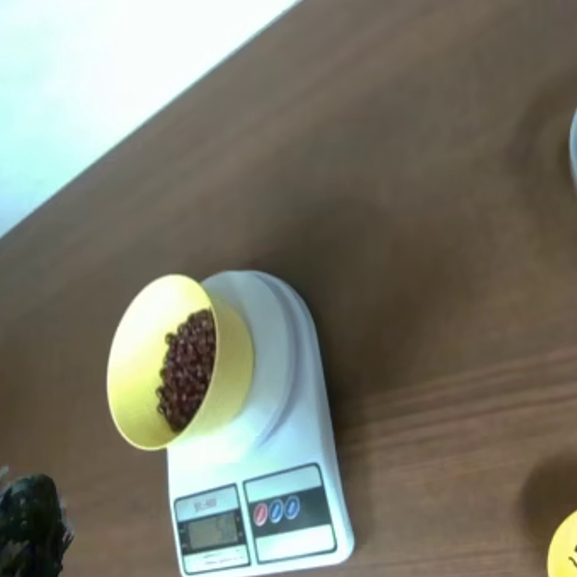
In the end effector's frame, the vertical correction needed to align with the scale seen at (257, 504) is 210 millimeters down.
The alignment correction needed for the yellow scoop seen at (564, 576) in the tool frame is 112 millimeters to the right and 157 millimeters down.
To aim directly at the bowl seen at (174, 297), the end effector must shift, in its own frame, down.
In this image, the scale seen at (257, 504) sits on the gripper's left.
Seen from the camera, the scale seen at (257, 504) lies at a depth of 378 millimeters.
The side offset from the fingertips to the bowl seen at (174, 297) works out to 117 millimeters to the left.
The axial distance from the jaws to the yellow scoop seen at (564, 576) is 115 millimeters.
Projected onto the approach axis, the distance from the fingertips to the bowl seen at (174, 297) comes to 300 millimeters.
